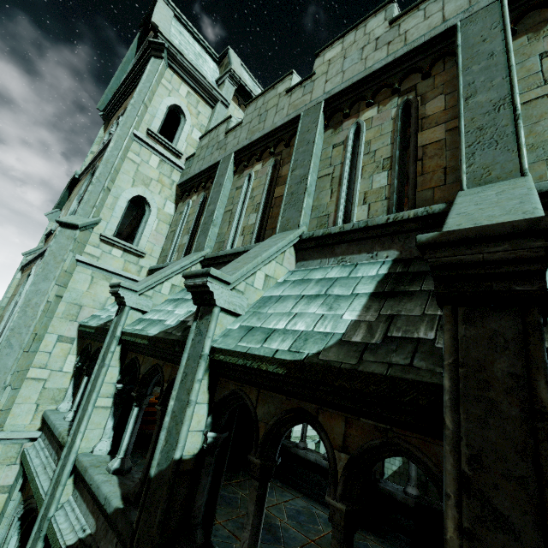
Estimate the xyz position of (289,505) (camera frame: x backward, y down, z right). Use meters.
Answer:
(-6.90, 5.83, 0.40)

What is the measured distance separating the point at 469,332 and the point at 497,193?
1.98 meters

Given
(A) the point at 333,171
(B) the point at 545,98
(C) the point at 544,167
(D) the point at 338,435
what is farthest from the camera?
(A) the point at 333,171

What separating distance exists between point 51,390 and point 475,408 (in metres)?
9.71

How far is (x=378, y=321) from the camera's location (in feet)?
8.94

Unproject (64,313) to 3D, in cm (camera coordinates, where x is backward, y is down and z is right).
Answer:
(-789, 115, -603)

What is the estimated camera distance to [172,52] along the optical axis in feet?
35.1

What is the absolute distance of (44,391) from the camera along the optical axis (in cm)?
744

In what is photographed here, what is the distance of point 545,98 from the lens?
3518 mm

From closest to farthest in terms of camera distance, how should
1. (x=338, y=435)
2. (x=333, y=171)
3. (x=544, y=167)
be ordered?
(x=338, y=435), (x=544, y=167), (x=333, y=171)

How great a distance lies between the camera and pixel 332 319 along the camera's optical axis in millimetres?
3068

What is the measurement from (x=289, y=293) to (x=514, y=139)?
3414 mm

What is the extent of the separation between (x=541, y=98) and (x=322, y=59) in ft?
17.3

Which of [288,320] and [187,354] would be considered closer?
[288,320]

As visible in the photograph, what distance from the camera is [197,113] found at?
11.8m

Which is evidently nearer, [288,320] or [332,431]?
[332,431]

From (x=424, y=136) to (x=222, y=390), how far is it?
5011 mm

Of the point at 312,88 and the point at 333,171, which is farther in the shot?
the point at 312,88

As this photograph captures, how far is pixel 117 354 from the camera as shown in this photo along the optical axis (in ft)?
18.9

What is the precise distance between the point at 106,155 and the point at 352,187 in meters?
8.31

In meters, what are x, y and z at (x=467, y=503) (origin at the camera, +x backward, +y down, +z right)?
(-1.55, 1.30, 1.09)

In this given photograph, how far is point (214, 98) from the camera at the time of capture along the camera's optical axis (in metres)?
12.2

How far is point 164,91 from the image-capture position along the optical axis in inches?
424
